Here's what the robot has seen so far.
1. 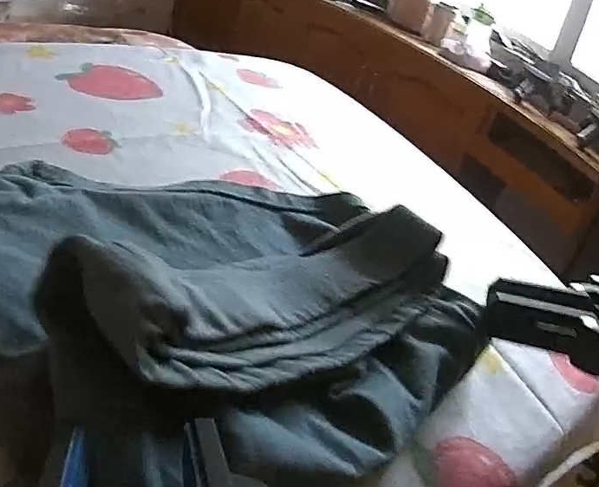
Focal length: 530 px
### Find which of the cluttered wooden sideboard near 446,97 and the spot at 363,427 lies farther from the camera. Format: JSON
{"result": "cluttered wooden sideboard near 446,97"}

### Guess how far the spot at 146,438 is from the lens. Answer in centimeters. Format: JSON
{"result_cm": 12.2}

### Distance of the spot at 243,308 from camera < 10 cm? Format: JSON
{"result": false}

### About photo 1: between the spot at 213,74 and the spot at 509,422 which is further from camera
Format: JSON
{"result": "spot at 213,74"}

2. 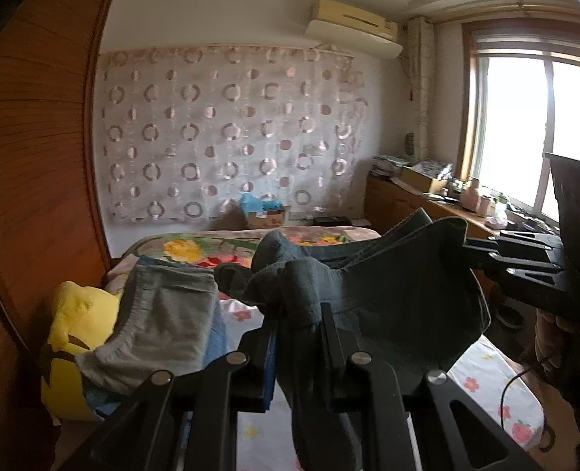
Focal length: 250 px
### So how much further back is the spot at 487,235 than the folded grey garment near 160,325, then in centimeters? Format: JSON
{"result_cm": 82.8}

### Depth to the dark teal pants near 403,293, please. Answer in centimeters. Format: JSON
{"result_cm": 16.8}

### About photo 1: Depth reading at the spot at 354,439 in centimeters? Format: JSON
{"result_cm": 16.9}

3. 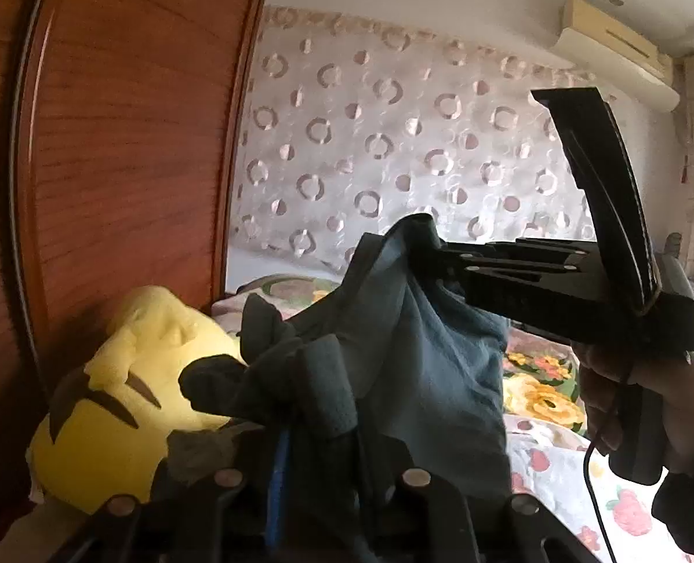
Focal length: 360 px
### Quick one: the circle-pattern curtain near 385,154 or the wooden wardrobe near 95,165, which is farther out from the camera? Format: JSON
{"result": "circle-pattern curtain"}

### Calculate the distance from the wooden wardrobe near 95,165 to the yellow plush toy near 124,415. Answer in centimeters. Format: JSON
{"result_cm": 41.8}

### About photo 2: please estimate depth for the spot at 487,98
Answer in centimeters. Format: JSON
{"result_cm": 129.3}

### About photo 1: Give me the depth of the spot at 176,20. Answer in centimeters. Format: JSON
{"result_cm": 220.4}

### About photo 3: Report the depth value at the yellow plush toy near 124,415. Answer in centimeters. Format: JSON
{"result_cm": 31.8}

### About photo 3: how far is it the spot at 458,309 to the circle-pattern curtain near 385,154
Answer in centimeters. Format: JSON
{"result_cm": 171.6}

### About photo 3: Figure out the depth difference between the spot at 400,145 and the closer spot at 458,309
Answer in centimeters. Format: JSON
{"result_cm": 154.1}

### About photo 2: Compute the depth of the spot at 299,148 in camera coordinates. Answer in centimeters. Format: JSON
{"result_cm": 197.6}

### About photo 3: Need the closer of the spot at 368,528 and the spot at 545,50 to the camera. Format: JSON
{"result": "spot at 368,528"}

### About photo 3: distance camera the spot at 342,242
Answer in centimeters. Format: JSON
{"result_cm": 198.0}

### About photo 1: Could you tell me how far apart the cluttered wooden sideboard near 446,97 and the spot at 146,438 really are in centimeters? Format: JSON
{"result_cm": 146.1}

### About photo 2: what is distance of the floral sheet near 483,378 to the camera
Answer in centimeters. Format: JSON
{"result_cm": 28.6}

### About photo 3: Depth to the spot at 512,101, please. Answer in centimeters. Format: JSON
{"result_cm": 159.5}

